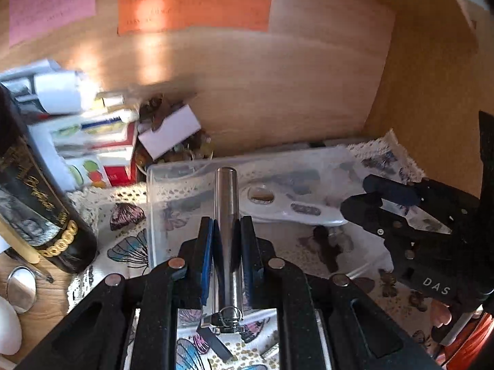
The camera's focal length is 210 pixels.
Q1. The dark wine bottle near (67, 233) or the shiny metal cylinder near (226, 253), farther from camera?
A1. The dark wine bottle.

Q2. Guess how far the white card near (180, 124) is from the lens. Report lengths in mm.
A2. 239 millimeters.

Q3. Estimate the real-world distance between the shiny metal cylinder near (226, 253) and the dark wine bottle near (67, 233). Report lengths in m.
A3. 0.161 meters.

